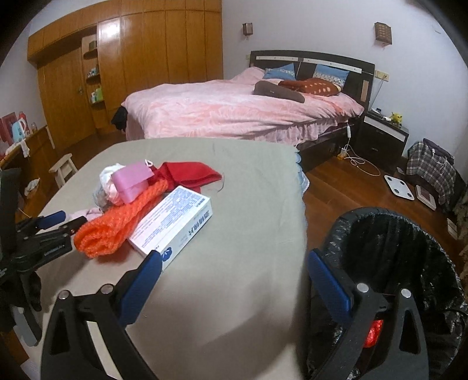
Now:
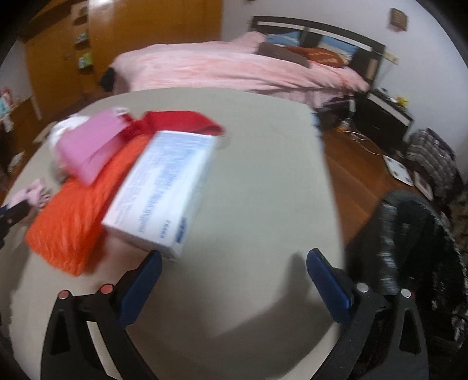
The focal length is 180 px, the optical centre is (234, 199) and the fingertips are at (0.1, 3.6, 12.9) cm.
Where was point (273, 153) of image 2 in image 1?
[257, 193]
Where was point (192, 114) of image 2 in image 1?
[197, 164]
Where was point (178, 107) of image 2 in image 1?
[187, 158]
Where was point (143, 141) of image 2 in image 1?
[162, 183]
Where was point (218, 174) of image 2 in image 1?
[215, 209]
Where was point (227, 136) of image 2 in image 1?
[223, 181]
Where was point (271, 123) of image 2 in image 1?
[257, 168]
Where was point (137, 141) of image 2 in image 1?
[158, 183]
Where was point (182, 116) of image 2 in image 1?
[190, 166]
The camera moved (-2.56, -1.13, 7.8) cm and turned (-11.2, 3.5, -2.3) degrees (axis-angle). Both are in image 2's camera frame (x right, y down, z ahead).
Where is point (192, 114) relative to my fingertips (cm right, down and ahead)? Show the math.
Same point in image 1: (197, 164)
Lens distortion: too large to triangulate
Depth by eye ≈ 21.2 cm
Right of the camera ≈ -5.4 cm
Down from the camera ≈ -11.0 cm
Offset = (right, down, depth) − fingertips = (-5.4, -11.0, 21.2) − (0.1, 3.6, 12.9) = (-5.5, -14.6, 8.3) cm
Would closing now pinch that exact spot? no
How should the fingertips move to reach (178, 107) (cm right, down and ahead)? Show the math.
Same point in image 1: (187, 158)
Lens distortion: too large to triangulate
Depth by eye ≈ 26.5 cm
Right of the camera ≈ -9.3 cm
Down from the camera ≈ -15.5 cm
Offset = (right, down, depth) − fingertips = (-9.3, -15.5, 26.5) − (0.1, 3.6, 12.9) = (-9.4, -19.1, 13.6) cm
Would closing now pinch that exact spot? no
